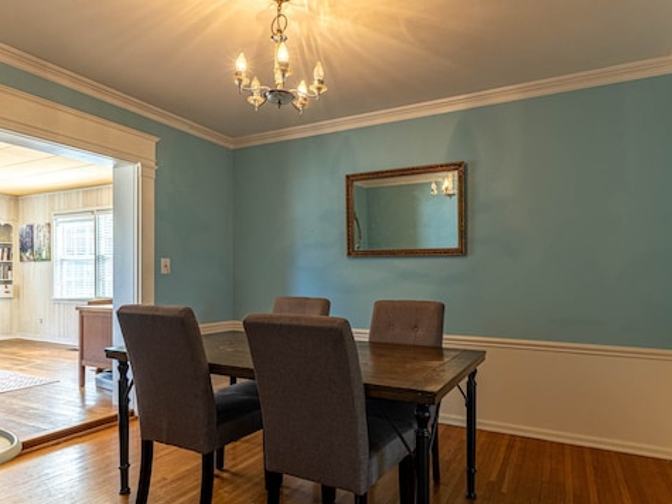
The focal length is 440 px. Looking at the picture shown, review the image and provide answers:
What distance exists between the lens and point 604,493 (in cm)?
214

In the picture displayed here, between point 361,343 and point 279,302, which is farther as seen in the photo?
point 279,302

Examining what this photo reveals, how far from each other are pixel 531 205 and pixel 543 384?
1.21 m

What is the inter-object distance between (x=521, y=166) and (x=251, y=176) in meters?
2.39

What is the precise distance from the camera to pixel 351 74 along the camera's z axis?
2870mm

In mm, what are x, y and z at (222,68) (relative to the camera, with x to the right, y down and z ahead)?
(-701, -1136, 2801)

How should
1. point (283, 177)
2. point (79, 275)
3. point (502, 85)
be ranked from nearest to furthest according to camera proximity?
1. point (502, 85)
2. point (283, 177)
3. point (79, 275)

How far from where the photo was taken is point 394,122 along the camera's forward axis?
350 cm

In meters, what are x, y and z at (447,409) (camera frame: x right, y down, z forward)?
(0.83, 1.17, 3.20)

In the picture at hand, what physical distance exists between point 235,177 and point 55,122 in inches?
64.4

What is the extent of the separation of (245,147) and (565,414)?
11.3 ft

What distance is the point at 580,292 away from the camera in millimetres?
2813

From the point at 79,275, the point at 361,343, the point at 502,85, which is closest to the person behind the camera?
the point at 361,343

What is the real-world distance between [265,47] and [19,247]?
21.9 feet

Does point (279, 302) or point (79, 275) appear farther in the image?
point (79, 275)

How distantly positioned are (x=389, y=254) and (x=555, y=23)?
1.82 metres

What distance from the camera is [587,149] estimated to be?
2.83 m

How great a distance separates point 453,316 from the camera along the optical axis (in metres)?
3.19

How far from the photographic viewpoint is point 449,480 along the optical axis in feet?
7.58

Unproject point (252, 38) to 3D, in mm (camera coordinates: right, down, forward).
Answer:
(-449, -1150, 2440)

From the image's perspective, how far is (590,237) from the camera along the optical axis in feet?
9.18

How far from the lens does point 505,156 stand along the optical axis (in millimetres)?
3067

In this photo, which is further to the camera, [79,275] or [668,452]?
[79,275]
